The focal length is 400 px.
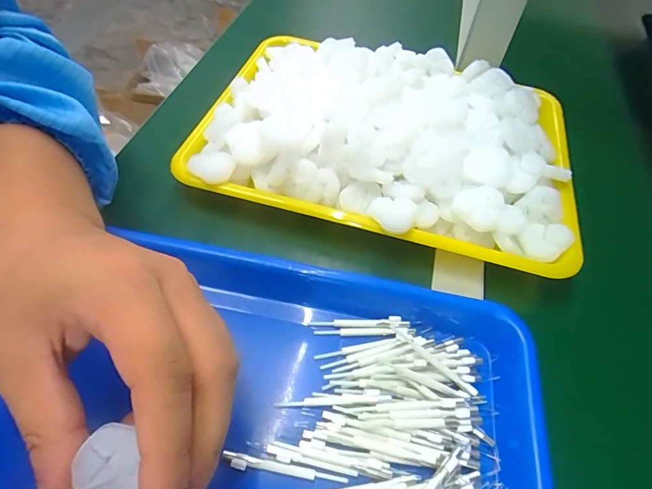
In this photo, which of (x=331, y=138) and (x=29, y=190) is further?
(x=331, y=138)

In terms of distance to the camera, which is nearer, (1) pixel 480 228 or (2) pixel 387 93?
(1) pixel 480 228

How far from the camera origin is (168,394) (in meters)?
0.13

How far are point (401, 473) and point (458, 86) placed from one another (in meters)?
0.32

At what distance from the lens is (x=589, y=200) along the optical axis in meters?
0.91

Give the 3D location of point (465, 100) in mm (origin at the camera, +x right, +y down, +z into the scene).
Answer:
(125, -128, 352)

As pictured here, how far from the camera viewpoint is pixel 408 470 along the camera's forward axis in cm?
22.6

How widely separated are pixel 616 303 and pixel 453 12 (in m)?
0.84

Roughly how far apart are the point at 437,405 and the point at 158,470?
0.530 feet

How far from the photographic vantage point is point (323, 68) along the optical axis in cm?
37.7

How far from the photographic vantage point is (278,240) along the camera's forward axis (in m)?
0.33

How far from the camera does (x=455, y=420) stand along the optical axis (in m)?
0.23

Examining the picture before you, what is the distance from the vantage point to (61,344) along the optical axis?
0.522 ft

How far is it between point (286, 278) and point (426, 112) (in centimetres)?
18.6

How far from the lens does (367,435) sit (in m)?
0.23

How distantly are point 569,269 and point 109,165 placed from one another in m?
0.33

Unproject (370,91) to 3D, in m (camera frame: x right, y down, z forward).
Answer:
(0.039, -0.134, 0.344)

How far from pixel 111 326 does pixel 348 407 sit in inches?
5.92

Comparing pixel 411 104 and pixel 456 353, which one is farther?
pixel 411 104

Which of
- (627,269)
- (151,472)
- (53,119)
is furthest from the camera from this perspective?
(627,269)

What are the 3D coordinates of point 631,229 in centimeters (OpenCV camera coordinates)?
(70.5, -3.4, 90.6)

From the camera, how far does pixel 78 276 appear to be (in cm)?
14.9

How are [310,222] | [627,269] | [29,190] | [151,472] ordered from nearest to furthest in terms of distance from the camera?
[151,472] < [29,190] < [310,222] < [627,269]
